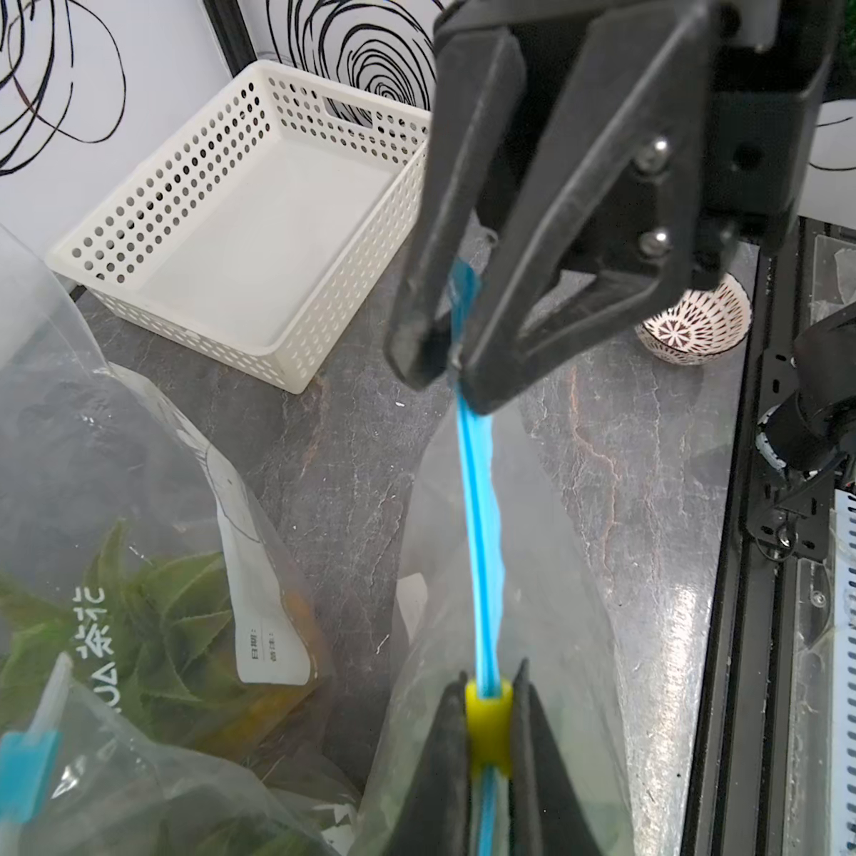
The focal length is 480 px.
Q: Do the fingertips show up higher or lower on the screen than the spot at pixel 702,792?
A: higher
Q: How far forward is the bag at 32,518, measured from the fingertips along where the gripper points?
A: 0.079 m
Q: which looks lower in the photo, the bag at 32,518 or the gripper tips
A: the gripper tips
